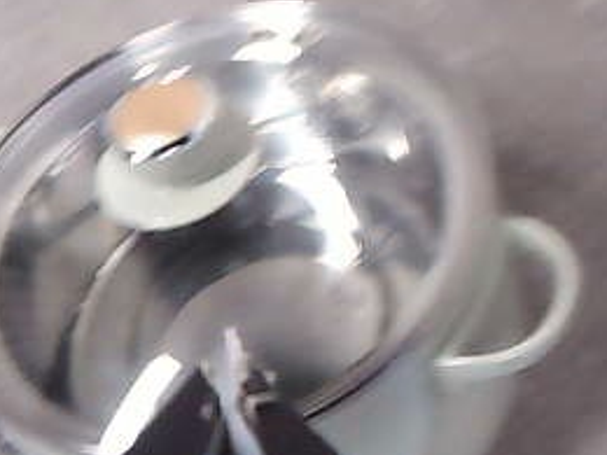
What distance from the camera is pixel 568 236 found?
55.5 centimetres

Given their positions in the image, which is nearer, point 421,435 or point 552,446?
point 421,435

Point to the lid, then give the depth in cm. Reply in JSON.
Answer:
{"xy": [222, 204], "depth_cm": 39.8}

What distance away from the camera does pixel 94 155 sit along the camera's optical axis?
0.501m

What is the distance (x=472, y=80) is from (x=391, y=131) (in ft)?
0.580

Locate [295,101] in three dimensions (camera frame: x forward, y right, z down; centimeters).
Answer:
(50.7, -0.4, -6.1)

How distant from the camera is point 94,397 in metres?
0.495

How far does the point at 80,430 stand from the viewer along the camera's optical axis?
0.388 meters

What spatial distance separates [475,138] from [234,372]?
31.2cm

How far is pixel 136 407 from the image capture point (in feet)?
1.649

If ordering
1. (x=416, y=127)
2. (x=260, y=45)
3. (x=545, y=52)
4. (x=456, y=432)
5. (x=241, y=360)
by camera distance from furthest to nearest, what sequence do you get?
(x=545, y=52)
(x=260, y=45)
(x=416, y=127)
(x=456, y=432)
(x=241, y=360)

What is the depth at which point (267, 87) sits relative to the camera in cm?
50.5

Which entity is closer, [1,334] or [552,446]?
[1,334]

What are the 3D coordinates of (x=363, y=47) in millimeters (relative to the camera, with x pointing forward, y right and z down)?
(476, 27, -81)

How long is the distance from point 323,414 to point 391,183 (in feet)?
0.515

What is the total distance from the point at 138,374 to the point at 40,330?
0.196ft

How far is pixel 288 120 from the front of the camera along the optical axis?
1.686ft

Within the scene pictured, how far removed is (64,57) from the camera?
0.752 m
